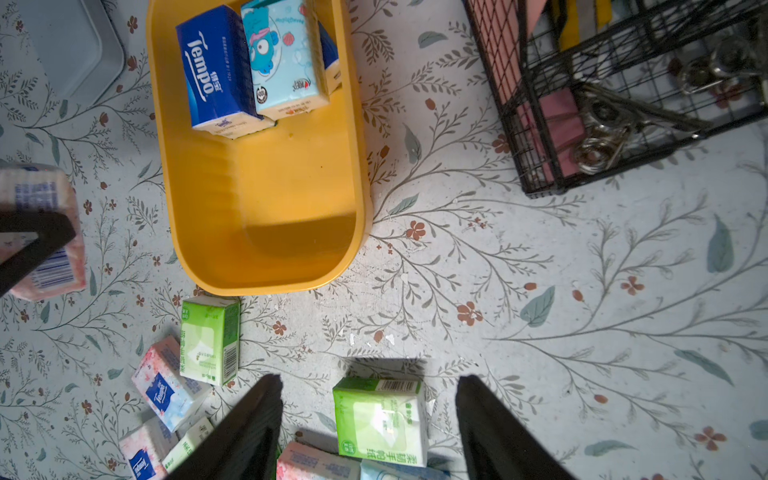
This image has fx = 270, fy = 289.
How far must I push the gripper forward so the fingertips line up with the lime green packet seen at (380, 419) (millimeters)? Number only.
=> 69
